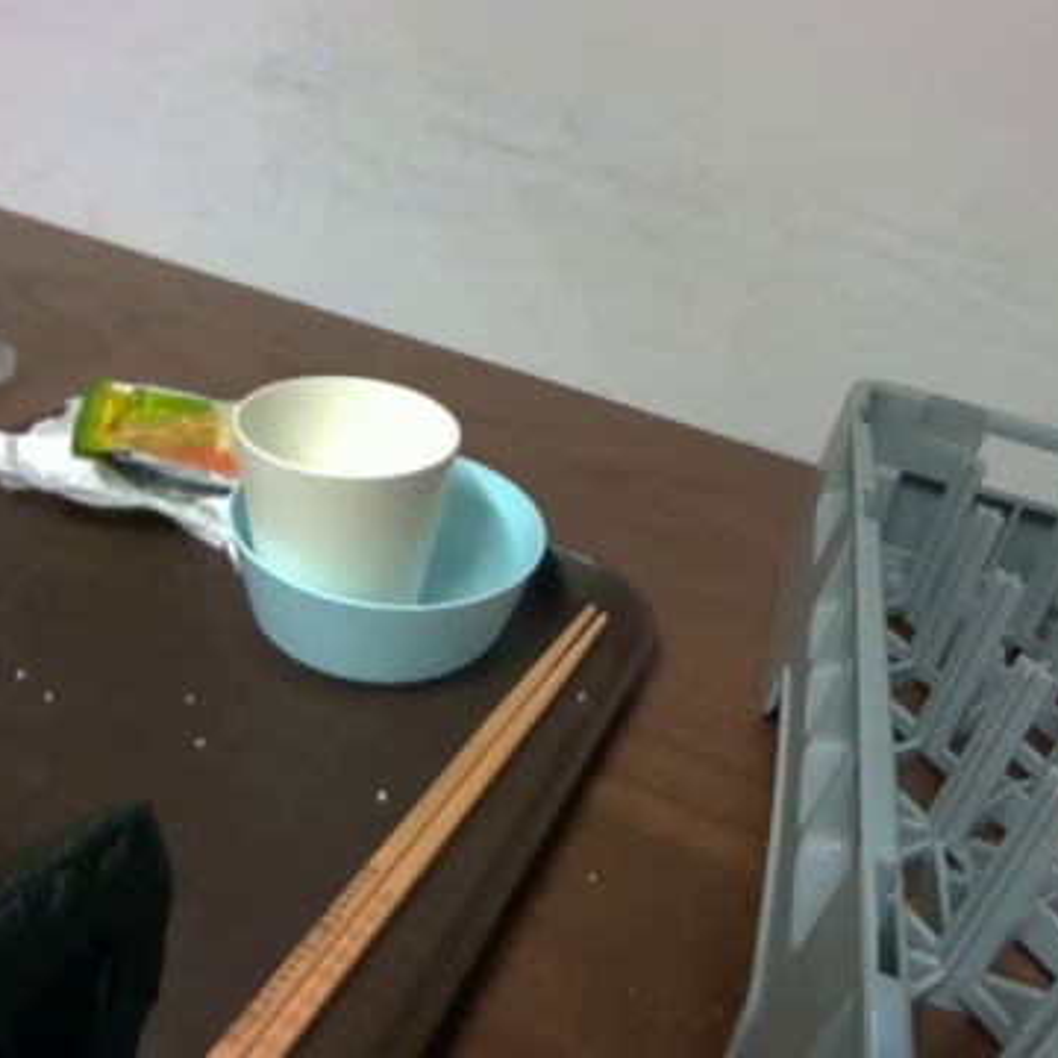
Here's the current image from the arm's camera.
Prompt: Is the white cup seen at (345, 439) broader than 10 centimetres?
Response: no

Prompt: With respect to the white cup seen at (345, 439), what is the relative position of the light-blue bowl seen at (365, 642) along the camera's left/right, up/down and forward/back axes? (Unit: centimeters)
Response: right by 1.3 centimetres, then down by 7.2 centimetres, then back by 2.0 centimetres

